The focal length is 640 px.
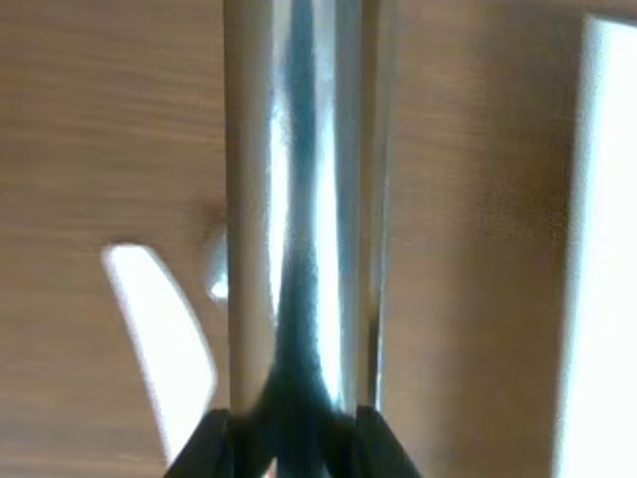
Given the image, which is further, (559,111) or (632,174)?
(559,111)

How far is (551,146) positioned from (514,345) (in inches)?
3.98

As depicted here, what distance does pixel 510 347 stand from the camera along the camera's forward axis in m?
0.312

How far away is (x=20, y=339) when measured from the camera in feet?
0.938

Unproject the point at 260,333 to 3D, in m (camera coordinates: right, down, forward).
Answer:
(-0.008, 0.012, 0.084)

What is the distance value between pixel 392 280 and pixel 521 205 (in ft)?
0.249

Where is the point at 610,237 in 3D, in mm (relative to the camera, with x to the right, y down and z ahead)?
(124, -1, 275)

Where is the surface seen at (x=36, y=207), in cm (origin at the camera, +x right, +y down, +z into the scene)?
(-13.1, -1.5, 29.2)

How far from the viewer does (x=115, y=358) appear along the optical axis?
0.951 ft

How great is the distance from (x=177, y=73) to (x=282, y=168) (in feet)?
0.804

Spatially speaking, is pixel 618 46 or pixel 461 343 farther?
pixel 461 343

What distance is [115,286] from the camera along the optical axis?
0.961 feet

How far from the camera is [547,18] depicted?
33.1 centimetres

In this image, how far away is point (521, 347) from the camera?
312mm

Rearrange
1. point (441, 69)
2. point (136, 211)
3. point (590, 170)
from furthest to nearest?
point (441, 69), point (136, 211), point (590, 170)

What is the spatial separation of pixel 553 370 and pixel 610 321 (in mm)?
36

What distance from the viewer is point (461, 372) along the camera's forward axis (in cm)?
30.8

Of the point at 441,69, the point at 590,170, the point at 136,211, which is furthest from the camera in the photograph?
the point at 441,69

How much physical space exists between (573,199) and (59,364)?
0.259 meters

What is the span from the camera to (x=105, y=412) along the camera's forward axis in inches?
11.31

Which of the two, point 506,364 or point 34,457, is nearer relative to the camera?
point 34,457

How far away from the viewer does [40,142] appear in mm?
295

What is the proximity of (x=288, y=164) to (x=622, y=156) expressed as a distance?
240mm
